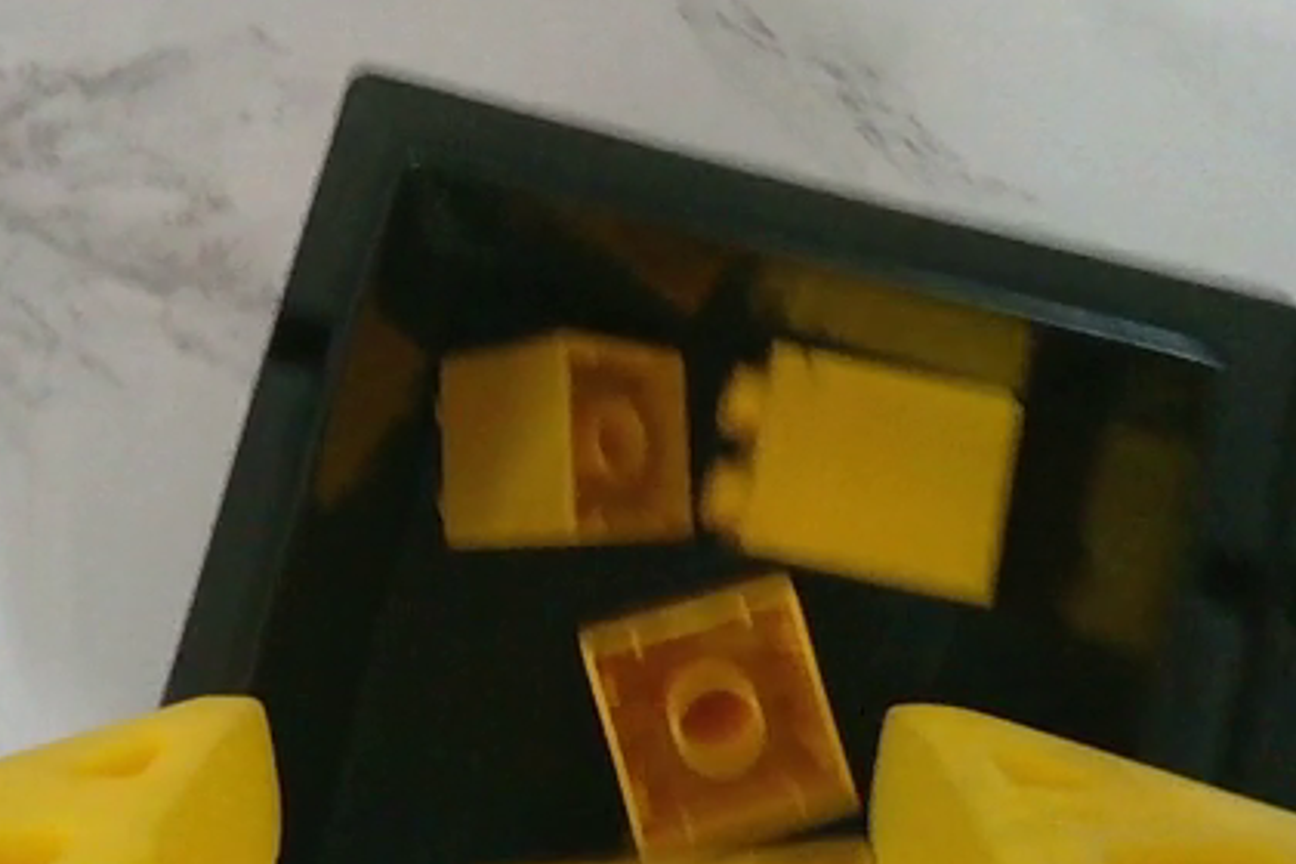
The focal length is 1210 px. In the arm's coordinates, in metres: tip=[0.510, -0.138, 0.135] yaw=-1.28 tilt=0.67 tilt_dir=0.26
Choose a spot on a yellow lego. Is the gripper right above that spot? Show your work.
Yellow lego: at (708, 683)
Where the gripper would land: (562, 662)
Error right in the picture ≈ 0.021 m
Error up in the picture ≈ 0.000 m
Picture right, in the arm's axes = (cos(yaw), sin(yaw)) = (cos(-1.28), sin(-1.28)) = (0.287, -0.958)
Picture up, in the arm's axes = (-sin(yaw), cos(yaw)) = (0.958, 0.287)
Move = error right × picture right + error up × picture up = 0.021 × (0.287, -0.958) + 0.000 × (0.958, 0.287) = (0.006, -0.020) m
Target = tip + move = (0.510, -0.138) + (0.006, -0.020) = (0.516, -0.158) m
Distance to move = √(0.006² + (-0.020)²) = 0.021 m
Lined up (within 0.02 m)? 0.021 ≥ 0.02, so no
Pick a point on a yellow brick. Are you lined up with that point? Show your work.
Yellow brick: at (563, 427)
Where the gripper would land: (562, 662)
Error right in the picture ≈ 0.000 m
Error up in the picture ≈ 0.038 m
Picture right, in the arm's axes = (cos(yaw), sin(yaw)) = (cos(-1.28), sin(-1.28)) = (0.287, -0.958)
Picture up, in the arm's axes = (-sin(yaw), cos(yaw)) = (0.958, 0.287)
Move = error right × picture right + error up × picture up = 0.000 × (0.287, -0.958) + 0.038 × (0.958, 0.287) = (0.036, 0.011) m
Target = tip + move = (0.510, -0.138) + (0.036, 0.011) = (0.546, -0.127) m
Distance to move = √(0.036² + 0.011²) = 0.038 m
Lined up (within 0.02 m)? 0.038 ≥ 0.02, so no
